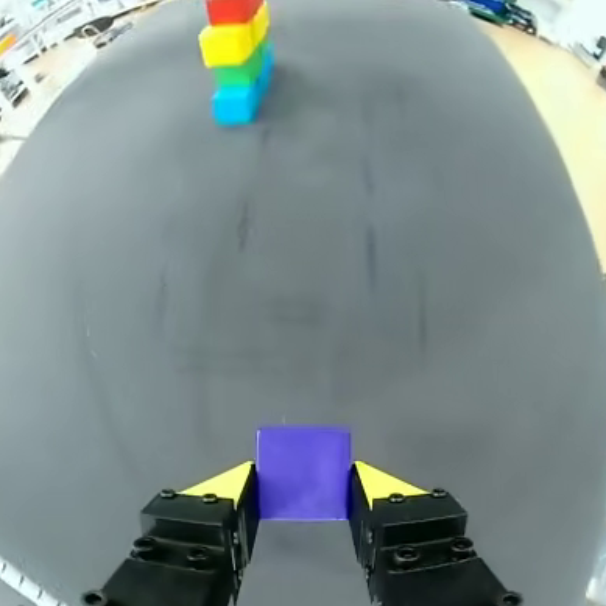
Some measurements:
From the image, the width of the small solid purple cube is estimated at 2.8 cm.
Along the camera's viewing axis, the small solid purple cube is 9.7 cm out.
